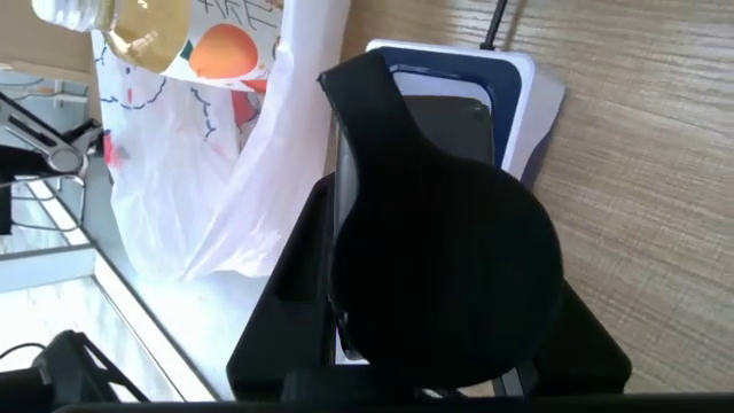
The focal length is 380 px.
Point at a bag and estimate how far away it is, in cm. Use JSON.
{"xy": [215, 150], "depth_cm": 33.8}
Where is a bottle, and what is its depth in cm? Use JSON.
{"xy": [200, 40], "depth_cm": 22.2}
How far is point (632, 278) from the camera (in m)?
0.193
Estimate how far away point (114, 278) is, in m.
2.448
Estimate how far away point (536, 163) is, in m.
0.218
